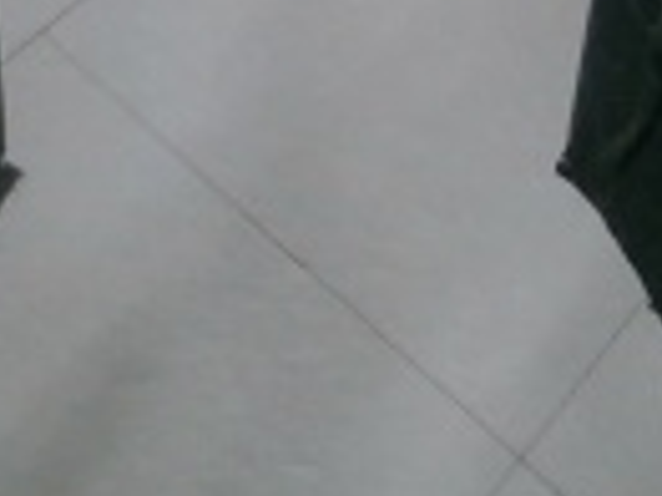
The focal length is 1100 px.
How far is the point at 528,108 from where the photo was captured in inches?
6.74

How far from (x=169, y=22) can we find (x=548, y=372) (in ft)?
0.249

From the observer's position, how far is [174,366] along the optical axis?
0.149m

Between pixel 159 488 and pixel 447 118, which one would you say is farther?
pixel 447 118

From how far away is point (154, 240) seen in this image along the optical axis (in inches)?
6.09

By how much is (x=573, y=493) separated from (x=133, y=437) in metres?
0.057

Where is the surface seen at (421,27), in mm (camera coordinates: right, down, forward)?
(14, -35, 174)

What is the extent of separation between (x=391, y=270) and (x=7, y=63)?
65mm

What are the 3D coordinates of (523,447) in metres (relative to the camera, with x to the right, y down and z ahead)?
(0.025, 0.026, 0.152)

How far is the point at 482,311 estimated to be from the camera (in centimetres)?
15.8

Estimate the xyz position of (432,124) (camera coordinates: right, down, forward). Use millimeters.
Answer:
(15, -19, 168)

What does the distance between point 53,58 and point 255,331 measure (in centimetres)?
5.2

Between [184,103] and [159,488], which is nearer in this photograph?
[159,488]

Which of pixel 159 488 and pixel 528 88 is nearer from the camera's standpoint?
pixel 159 488

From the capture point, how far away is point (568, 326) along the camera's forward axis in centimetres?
15.9

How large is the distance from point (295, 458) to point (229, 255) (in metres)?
0.029

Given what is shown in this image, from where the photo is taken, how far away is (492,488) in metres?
0.150

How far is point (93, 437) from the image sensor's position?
0.144 m

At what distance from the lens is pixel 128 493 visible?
142 mm

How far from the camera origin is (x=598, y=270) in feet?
0.535

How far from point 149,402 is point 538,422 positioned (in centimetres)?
5.2
